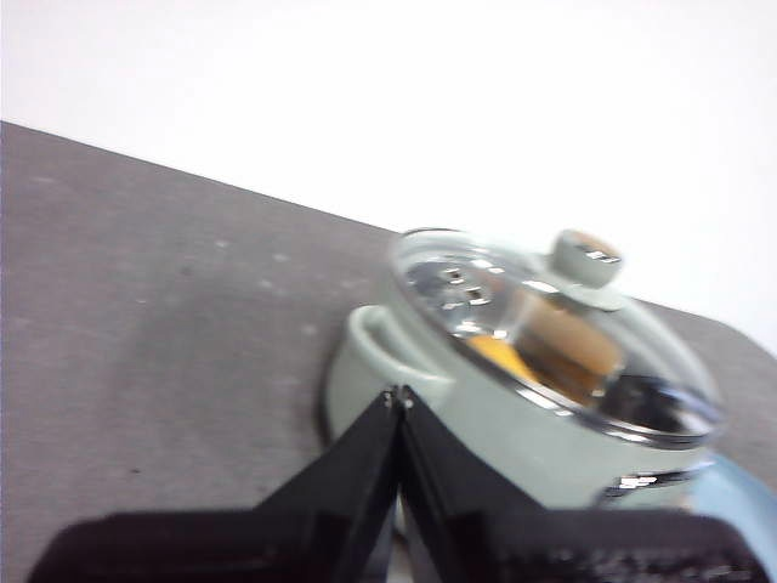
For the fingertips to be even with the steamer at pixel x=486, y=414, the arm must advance 12.7 cm.
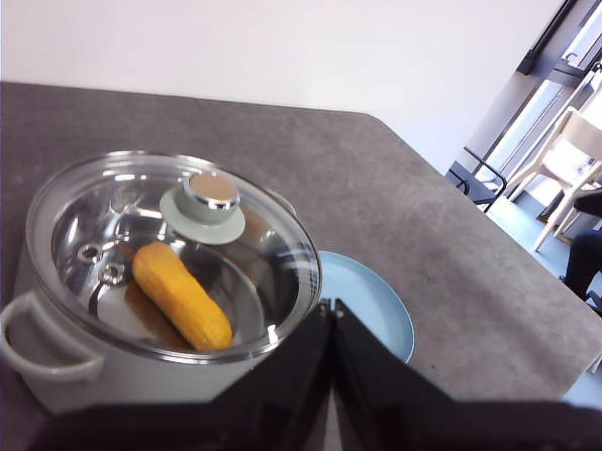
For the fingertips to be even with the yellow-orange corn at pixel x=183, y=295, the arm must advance 23.9 cm.
